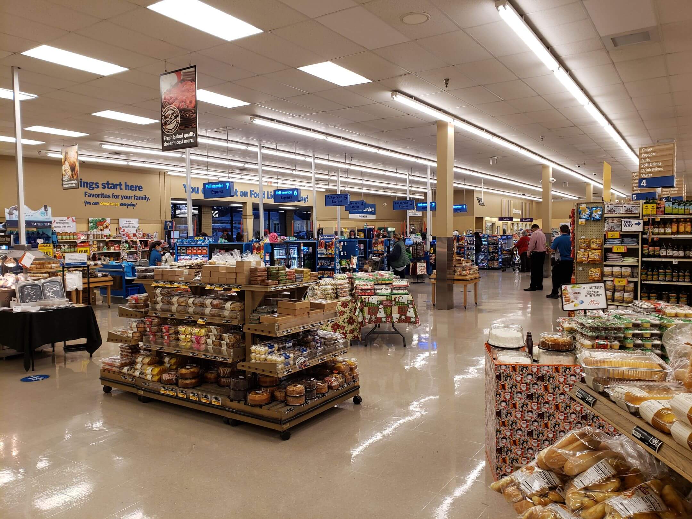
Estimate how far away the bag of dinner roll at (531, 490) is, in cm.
196.0
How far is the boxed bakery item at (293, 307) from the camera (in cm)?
434.8
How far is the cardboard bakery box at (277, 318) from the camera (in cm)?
423.8
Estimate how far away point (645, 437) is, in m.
1.34
